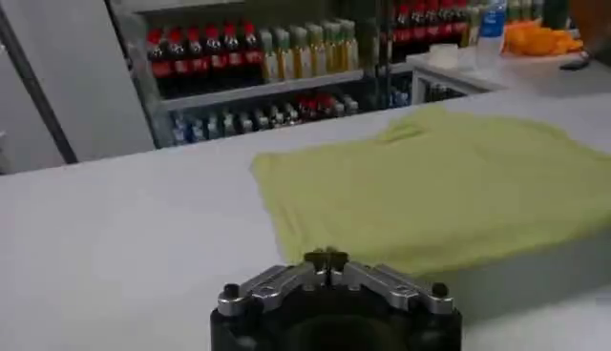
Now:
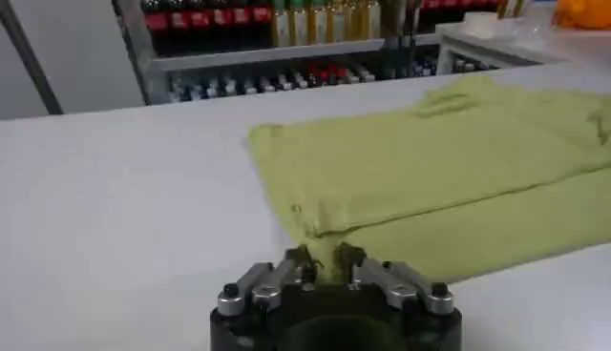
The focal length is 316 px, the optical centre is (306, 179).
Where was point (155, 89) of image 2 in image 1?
[160, 127]
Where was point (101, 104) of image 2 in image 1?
[109, 142]
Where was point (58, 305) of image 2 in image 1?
[137, 288]
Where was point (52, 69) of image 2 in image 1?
[65, 113]
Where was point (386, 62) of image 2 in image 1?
[366, 89]
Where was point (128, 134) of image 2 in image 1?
[158, 172]
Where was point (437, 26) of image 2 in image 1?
[407, 57]
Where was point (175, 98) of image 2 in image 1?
[179, 134]
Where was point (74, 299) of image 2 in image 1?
[146, 283]
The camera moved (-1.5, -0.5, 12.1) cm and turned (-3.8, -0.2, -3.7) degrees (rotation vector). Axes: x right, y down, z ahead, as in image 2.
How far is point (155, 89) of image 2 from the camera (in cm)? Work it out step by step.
Match in image 1: (160, 127)
Lens distortion: small
Corrected for the turn = (160, 127) rotated by (3.8, 0.2, 3.7) degrees = (164, 96)
Shift in x = 164 - 155 = 9 px, too small to triangulate
Depth by eye ≈ 114.0 cm
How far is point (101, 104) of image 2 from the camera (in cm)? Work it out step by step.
Match in image 1: (109, 142)
Lens distortion: small
Corrected for the turn = (109, 142) rotated by (3.8, 0.2, 3.7) degrees = (112, 108)
Shift in x = 112 - 101 = 11 px
Pixels from centre = 112 - 306 = -194 px
Depth = (focal length × move right - pixels from centre × move ahead) / shift = (316 × (-1.5) - (-194) × 12.1) / 11 = (-474 - (-2347.4)) / 11 = 1873.4 / 11 = 170.3 cm
